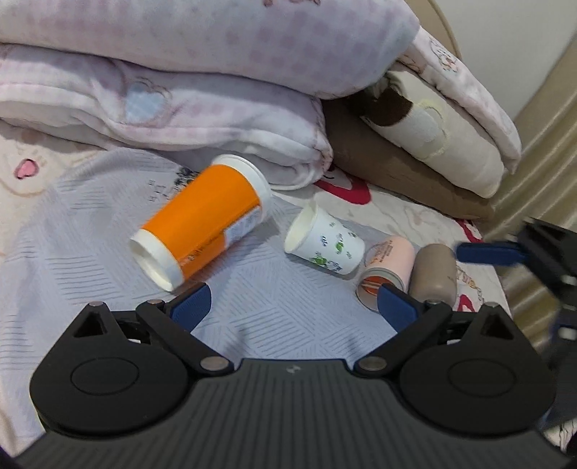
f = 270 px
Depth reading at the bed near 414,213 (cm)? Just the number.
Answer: 59.4
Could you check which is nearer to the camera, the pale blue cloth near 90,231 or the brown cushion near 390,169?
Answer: pale blue cloth
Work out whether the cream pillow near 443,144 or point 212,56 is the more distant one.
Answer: cream pillow near 443,144
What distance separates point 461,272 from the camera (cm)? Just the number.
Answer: 56.2
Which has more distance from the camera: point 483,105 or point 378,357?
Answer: point 483,105
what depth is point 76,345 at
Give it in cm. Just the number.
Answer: 5.4
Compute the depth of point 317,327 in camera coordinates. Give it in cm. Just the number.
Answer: 28.0
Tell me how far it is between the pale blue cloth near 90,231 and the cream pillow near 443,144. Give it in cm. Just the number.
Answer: 60.5
